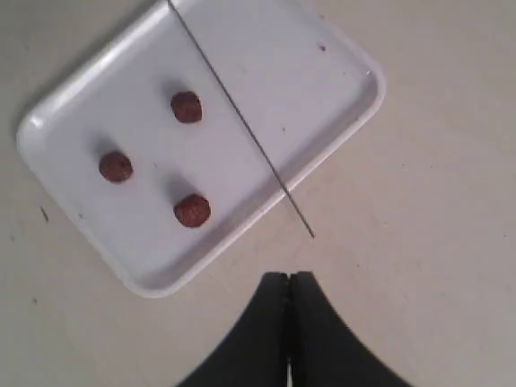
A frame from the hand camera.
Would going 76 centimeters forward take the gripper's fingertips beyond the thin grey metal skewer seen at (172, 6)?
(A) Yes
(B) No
(A) Yes
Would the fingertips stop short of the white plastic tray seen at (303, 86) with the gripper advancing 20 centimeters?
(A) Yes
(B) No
(A) Yes
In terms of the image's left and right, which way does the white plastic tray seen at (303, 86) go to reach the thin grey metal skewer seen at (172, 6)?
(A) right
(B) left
(B) left
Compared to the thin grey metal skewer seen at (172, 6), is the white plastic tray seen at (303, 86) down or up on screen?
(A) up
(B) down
(B) down
